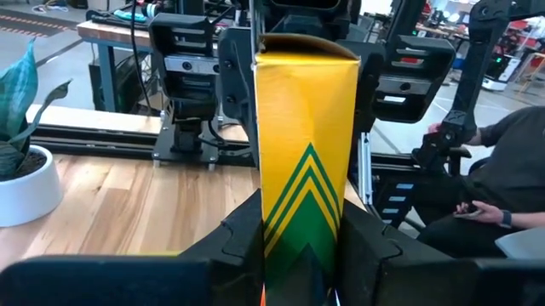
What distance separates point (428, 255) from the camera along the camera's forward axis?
6.0 cm

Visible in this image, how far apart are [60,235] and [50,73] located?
2839mm

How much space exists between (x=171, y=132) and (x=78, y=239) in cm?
27.9

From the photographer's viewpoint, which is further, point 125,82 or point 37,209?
point 125,82

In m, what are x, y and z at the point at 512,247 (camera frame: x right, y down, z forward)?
(0.555, 0.216, 0.637)

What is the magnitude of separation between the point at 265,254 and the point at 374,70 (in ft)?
0.432

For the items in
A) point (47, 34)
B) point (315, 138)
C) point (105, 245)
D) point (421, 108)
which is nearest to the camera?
point (315, 138)

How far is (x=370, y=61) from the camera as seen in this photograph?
0.163 meters

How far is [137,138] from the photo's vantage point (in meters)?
0.576

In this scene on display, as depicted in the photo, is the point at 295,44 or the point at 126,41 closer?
the point at 295,44

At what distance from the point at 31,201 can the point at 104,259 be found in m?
0.465

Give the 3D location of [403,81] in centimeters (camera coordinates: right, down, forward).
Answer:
(8.8, -5.1, 18.7)

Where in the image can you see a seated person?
(502, 170)

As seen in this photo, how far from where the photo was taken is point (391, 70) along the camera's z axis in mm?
188

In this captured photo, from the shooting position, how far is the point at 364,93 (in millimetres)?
160

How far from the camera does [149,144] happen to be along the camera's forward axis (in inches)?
22.79

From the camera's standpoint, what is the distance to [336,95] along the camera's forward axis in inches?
2.63

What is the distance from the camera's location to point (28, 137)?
353 millimetres
